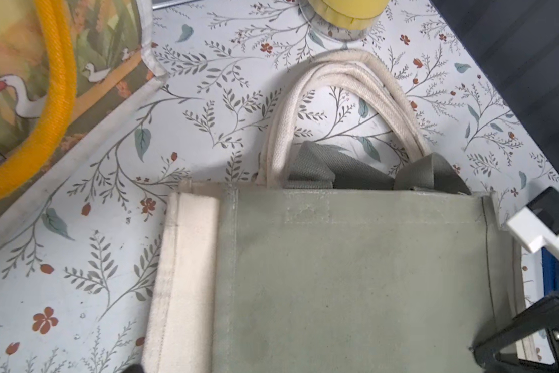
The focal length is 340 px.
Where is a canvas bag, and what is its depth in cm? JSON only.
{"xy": [362, 281], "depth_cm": 27.1}
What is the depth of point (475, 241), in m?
0.30
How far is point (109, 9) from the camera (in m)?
0.24
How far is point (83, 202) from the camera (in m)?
0.29
